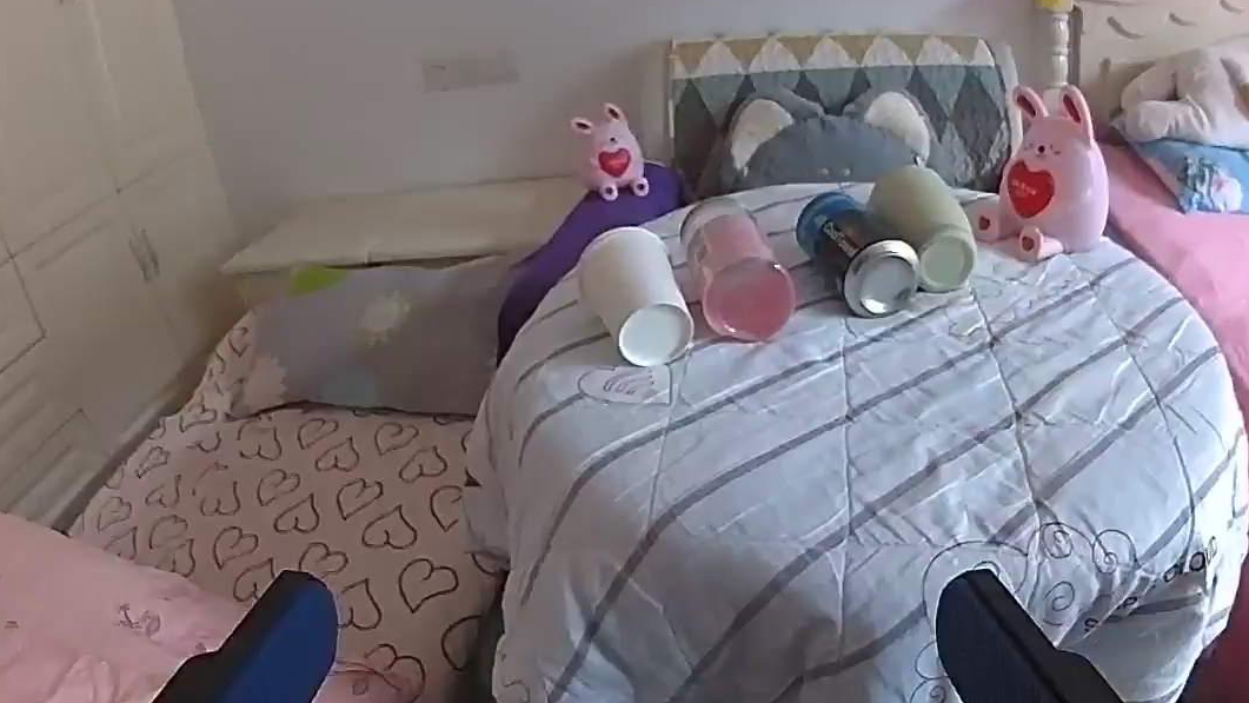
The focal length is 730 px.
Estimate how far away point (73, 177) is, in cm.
140.8
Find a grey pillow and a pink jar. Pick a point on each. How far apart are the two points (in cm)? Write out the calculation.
Grey pillow: pixel (383, 339), depth ≈ 126.6 cm
Pink jar: pixel (749, 302), depth ≈ 49.7 cm
Offset across the image ≈ 53.2 cm
Depth offset = 126.6 - 49.7 = 76.9 cm
Distance = √(offset across the image² + depth offset²) = √(53.2² + 76.9²) = 93.5 cm
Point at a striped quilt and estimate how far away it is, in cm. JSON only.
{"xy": [736, 536], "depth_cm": 36.1}
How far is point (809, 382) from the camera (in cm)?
45.6
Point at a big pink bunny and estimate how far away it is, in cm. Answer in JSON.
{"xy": [1056, 196], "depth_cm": 54.9}
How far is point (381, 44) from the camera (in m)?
1.610
